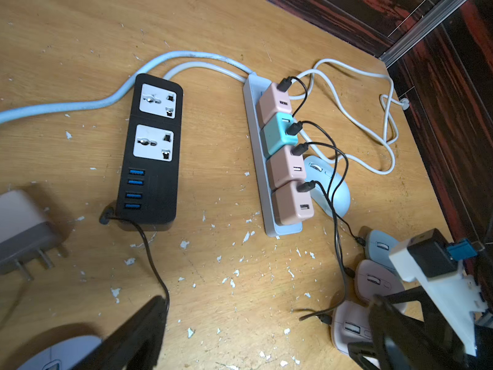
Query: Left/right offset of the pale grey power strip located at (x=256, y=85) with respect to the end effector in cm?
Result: Left by 0.9 cm
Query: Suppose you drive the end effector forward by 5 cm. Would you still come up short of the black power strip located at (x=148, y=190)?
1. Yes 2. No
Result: 1
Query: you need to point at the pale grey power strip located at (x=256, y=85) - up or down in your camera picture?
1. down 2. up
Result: 2
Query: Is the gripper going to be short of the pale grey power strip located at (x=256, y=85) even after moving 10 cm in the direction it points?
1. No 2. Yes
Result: 2
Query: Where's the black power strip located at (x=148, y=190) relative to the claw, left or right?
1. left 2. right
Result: 1
